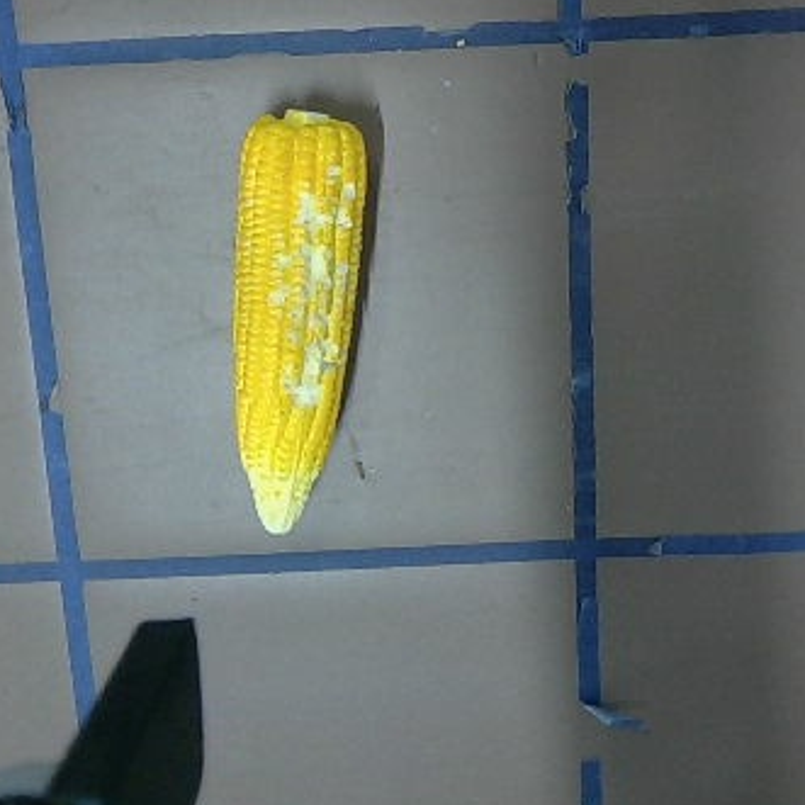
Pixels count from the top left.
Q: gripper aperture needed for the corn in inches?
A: 1.9 in
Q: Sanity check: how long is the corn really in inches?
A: 7.2 in
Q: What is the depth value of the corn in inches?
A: 17.5 in
